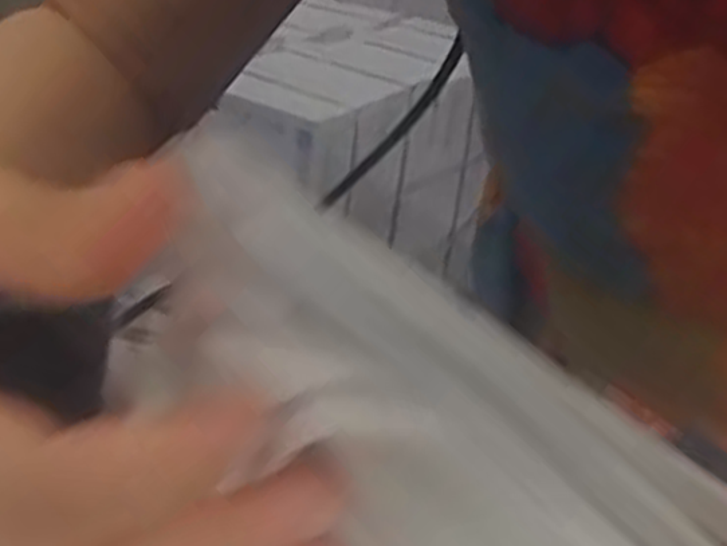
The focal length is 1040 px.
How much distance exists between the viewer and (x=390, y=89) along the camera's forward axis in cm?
111.6

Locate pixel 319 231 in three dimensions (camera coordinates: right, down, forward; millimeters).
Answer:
(-7, -7, 165)

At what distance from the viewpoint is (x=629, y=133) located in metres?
0.207

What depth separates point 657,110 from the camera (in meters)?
0.202

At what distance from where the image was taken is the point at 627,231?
22.0cm

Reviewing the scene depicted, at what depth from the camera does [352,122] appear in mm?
1097

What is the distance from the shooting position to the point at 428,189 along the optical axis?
125.6 cm

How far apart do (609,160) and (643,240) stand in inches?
0.73

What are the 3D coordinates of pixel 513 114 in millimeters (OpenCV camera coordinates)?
(31, -33, 227)

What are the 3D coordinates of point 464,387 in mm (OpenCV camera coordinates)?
(15, 18, 164)

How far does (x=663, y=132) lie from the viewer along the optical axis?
0.203m

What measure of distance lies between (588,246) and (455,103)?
40.46 inches

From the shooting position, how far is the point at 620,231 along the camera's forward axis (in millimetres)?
221

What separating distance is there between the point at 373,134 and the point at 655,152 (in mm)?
948

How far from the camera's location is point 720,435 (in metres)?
0.240

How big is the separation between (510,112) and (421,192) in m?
1.028
